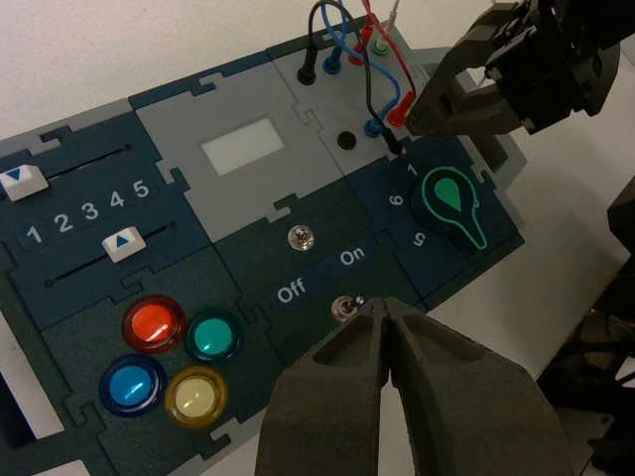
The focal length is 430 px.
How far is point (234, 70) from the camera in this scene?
0.983ft

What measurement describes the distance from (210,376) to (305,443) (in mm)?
189

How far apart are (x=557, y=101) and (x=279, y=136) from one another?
0.181m

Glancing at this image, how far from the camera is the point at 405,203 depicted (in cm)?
29.9

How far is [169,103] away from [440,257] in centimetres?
20.5

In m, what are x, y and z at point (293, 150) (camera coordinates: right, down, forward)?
(-0.016, -0.059, 0.293)

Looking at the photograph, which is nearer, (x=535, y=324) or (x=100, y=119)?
(x=100, y=119)

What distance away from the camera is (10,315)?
0.778 ft

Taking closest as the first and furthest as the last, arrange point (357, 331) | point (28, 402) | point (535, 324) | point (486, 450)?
point (486, 450) → point (357, 331) → point (28, 402) → point (535, 324)

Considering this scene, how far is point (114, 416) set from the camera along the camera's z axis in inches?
9.15

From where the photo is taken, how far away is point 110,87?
0.358 m

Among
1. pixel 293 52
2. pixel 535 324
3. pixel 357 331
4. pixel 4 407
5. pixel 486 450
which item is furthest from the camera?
pixel 535 324

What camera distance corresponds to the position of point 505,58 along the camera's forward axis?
6.13 inches

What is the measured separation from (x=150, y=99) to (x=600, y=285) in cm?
42.5

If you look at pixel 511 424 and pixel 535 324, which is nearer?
pixel 511 424

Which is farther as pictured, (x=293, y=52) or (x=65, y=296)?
(x=293, y=52)

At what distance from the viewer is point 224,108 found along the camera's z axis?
292 mm

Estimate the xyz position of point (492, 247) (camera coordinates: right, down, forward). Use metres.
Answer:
(0.127, 0.007, 0.302)

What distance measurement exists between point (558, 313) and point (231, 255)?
0.995 feet

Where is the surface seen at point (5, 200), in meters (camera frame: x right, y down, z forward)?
(-0.170, -0.020, 0.251)

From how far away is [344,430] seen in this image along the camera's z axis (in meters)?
0.069

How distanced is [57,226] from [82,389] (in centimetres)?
9.0

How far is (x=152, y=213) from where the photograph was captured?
0.867 feet
